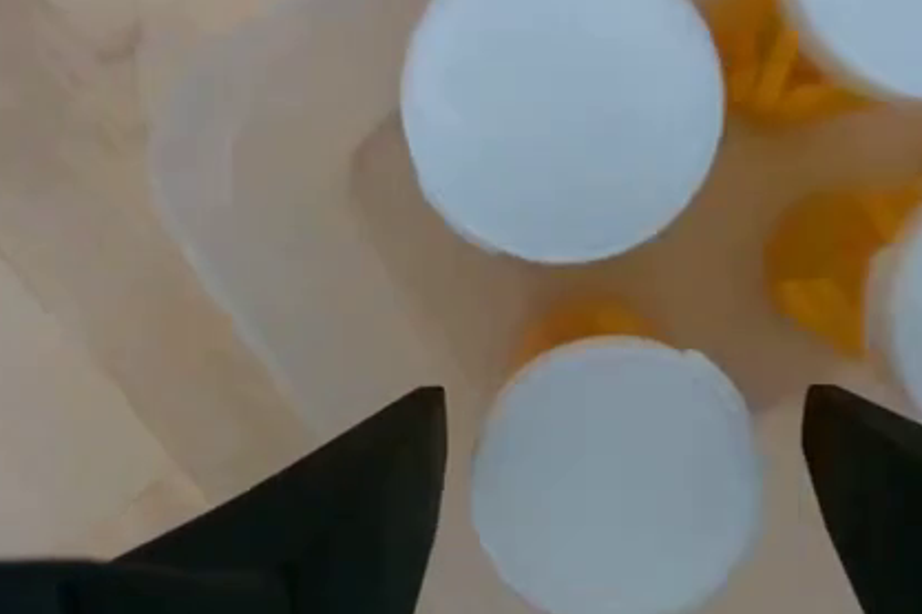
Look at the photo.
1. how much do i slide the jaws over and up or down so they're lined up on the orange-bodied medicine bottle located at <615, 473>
left by 0.1 centimetres, then down by 0.7 centimetres
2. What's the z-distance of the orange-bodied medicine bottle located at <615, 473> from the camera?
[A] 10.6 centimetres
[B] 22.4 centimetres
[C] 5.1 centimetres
A
